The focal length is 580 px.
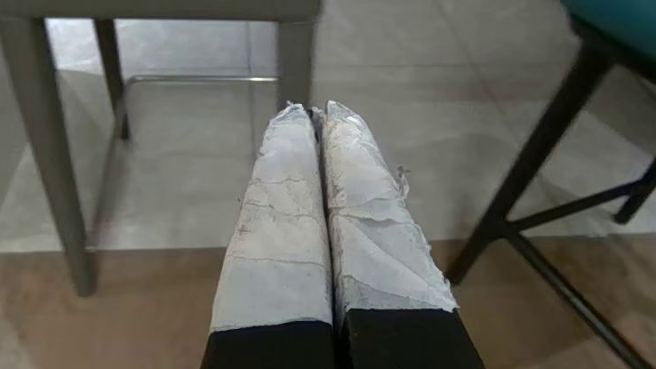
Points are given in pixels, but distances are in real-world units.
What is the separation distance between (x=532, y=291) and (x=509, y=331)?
10.6cm

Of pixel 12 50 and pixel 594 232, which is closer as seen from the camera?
pixel 12 50

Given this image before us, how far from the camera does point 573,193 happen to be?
4.239 ft

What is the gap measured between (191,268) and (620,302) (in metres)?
0.77

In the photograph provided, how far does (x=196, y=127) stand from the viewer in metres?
1.35

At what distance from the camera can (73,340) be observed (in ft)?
3.05

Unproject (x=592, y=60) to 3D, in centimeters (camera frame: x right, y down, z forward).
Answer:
(31.2, -14.8, 72.0)

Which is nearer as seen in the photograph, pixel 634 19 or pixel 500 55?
pixel 634 19

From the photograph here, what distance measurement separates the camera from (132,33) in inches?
64.32

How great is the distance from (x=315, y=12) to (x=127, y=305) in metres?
0.63

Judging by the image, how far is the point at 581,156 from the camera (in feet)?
4.54

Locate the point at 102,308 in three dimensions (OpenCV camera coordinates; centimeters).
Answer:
(-38.7, 21.5, 97.6)

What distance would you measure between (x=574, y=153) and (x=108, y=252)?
41.00 inches

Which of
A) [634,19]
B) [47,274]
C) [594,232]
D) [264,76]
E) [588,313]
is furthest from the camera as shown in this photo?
[264,76]

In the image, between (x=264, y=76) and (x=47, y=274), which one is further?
(x=264, y=76)

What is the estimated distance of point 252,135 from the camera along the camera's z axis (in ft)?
4.38

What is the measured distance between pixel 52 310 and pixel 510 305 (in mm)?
797

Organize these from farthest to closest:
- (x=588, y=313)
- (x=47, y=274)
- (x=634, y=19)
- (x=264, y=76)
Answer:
(x=264, y=76)
(x=47, y=274)
(x=588, y=313)
(x=634, y=19)

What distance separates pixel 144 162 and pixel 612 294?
3.110 feet

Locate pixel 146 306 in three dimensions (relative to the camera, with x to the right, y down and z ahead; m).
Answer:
(-0.314, 0.211, 0.989)

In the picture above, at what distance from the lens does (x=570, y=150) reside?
1.40 meters

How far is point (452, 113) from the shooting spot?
146.7 cm

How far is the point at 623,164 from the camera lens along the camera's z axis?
54.05 inches
